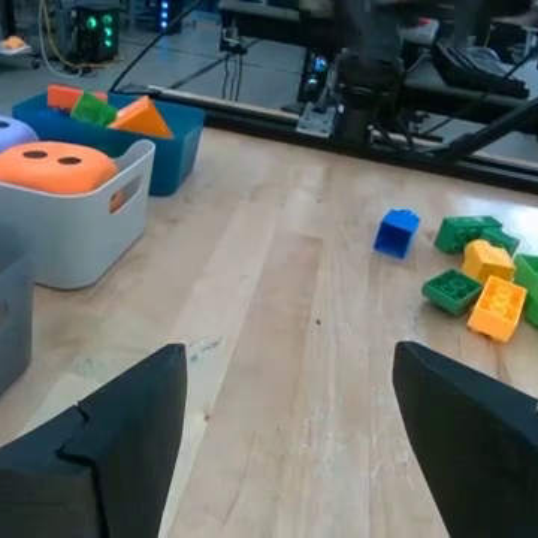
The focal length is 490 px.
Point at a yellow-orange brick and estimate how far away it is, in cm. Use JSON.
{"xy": [489, 262], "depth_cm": 43.1}
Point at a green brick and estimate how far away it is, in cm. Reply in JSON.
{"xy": [450, 290], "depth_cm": 41.0}
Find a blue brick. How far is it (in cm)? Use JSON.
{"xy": [399, 223], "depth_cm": 47.9}
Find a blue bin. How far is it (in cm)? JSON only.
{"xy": [51, 121], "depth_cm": 48.9}
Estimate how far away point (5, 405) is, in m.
0.281
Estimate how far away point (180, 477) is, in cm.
25.9
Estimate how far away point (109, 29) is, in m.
2.945
